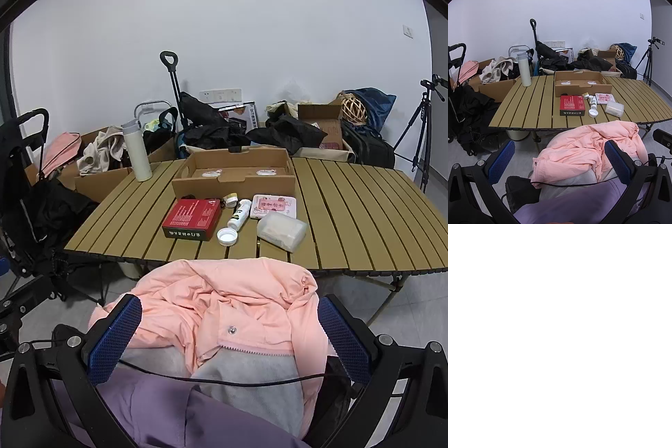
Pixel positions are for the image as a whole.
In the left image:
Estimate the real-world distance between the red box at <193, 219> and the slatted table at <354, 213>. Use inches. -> 15.3 inches
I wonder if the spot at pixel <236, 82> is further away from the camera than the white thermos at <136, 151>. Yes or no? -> Yes
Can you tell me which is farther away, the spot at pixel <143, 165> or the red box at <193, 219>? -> The spot at pixel <143, 165>
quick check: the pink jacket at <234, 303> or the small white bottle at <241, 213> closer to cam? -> The pink jacket
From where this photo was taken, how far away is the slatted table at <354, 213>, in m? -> 0.457 metres
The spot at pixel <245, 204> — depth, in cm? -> 49.2 centimetres
